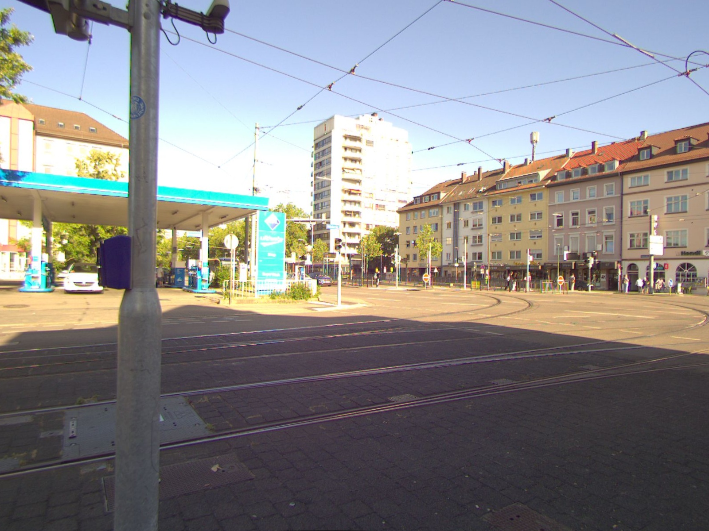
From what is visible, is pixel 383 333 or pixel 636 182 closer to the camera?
pixel 383 333

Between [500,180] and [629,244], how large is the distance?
72.7 ft

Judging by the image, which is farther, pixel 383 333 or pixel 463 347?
pixel 383 333

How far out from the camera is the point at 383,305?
18.2 meters

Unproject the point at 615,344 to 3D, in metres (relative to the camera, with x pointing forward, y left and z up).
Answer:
(8.67, -5.01, -1.47)

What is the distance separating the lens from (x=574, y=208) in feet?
203

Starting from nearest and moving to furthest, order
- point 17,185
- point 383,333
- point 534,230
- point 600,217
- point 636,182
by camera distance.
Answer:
1. point 383,333
2. point 17,185
3. point 636,182
4. point 600,217
5. point 534,230

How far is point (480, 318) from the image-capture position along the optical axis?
1280cm

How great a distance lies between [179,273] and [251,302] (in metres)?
16.0

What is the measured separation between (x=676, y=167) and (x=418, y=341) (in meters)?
57.6

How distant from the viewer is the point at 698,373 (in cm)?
637

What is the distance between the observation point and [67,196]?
21.3 meters

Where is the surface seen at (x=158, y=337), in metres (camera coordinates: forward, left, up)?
(8.15, 3.75, -1.33)

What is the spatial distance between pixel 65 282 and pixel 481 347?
1991cm

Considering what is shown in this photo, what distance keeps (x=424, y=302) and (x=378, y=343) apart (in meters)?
11.6

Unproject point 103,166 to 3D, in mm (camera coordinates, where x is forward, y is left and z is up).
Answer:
(48958, 29045, 11012)

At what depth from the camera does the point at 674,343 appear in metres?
8.90

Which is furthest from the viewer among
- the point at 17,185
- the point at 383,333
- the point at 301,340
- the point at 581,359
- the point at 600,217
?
the point at 600,217

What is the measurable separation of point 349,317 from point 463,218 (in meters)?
68.9

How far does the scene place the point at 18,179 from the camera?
1779cm

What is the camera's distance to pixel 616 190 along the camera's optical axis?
57282 mm

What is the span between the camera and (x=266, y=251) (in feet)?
64.4

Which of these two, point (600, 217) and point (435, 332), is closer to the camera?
point (435, 332)
